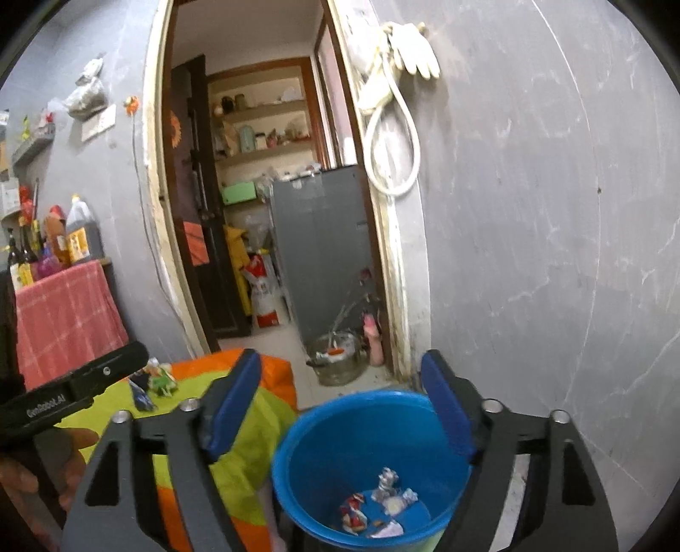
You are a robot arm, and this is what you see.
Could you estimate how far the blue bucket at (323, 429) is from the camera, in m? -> 0.37 m
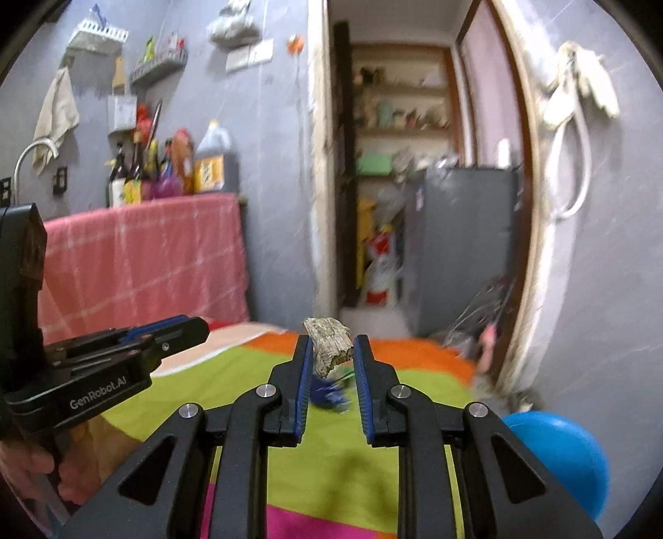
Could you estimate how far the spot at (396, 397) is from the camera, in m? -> 0.07 m
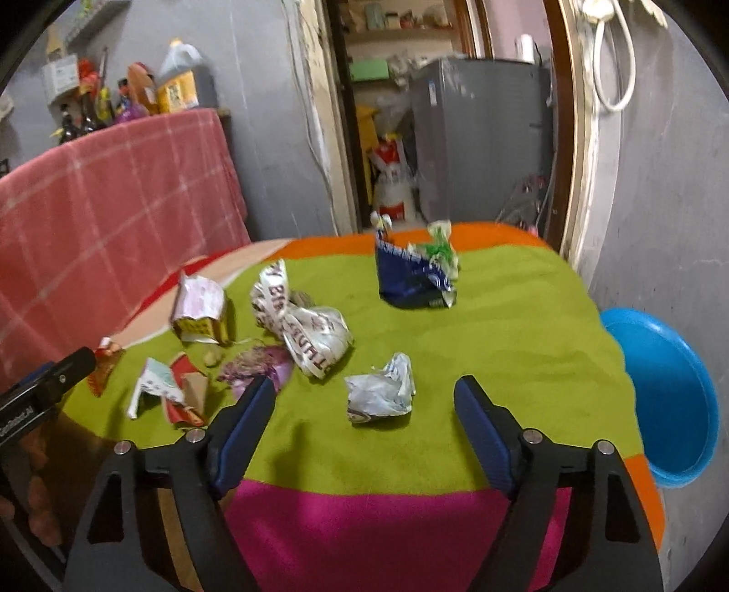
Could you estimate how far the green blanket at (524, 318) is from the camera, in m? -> 0.17 m
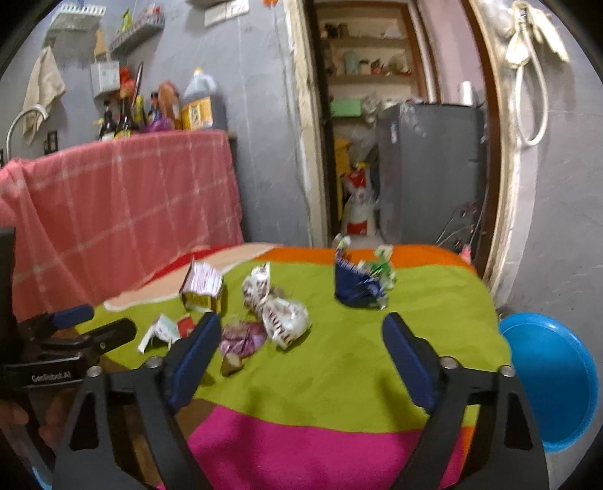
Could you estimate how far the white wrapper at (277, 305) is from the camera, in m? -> 0.21 m
